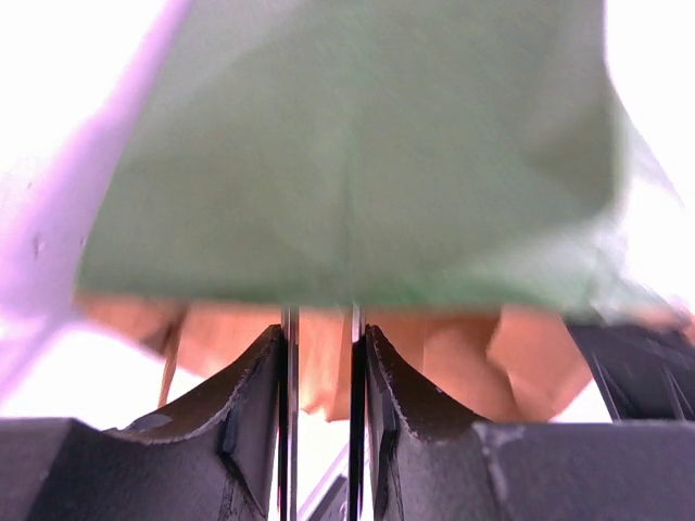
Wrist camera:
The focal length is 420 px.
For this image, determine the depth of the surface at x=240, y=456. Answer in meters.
0.067 m from the camera.
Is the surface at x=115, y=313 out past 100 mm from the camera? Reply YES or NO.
YES.
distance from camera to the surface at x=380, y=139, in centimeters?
Approximately 14.0 cm.
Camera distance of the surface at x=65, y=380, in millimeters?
Close to 144 mm.
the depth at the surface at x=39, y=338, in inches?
Roughly 5.2 in from the viewpoint.
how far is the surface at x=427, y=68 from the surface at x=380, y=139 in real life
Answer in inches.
Estimated: 1.4 in.
